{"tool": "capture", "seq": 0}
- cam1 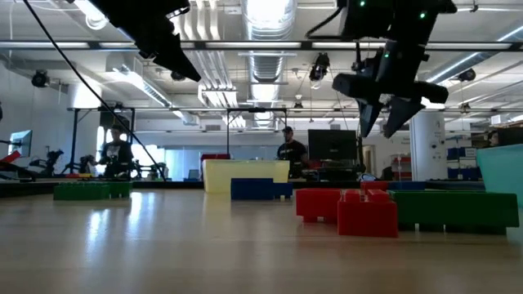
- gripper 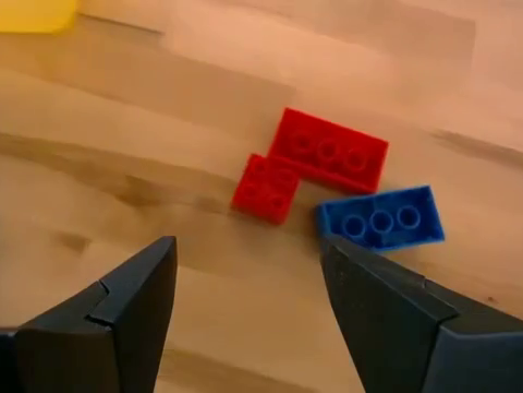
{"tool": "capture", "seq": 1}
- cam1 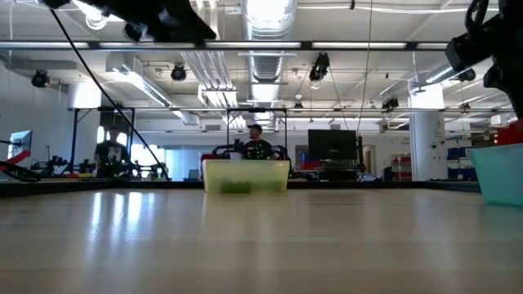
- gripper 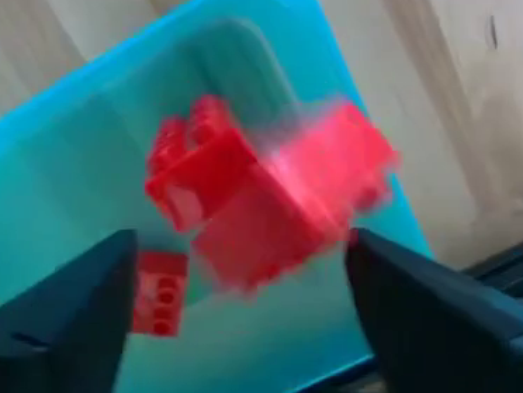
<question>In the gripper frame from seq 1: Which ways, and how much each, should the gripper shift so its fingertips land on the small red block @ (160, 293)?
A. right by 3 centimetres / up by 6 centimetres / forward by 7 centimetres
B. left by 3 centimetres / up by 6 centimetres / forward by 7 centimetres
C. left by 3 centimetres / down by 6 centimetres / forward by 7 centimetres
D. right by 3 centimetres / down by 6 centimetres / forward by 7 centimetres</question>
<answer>C</answer>
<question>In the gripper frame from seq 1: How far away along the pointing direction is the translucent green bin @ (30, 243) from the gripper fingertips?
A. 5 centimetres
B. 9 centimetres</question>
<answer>B</answer>
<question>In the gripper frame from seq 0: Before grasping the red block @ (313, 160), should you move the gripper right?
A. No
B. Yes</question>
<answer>B</answer>
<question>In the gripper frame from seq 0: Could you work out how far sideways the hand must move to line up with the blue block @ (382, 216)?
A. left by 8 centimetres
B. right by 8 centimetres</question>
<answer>B</answer>
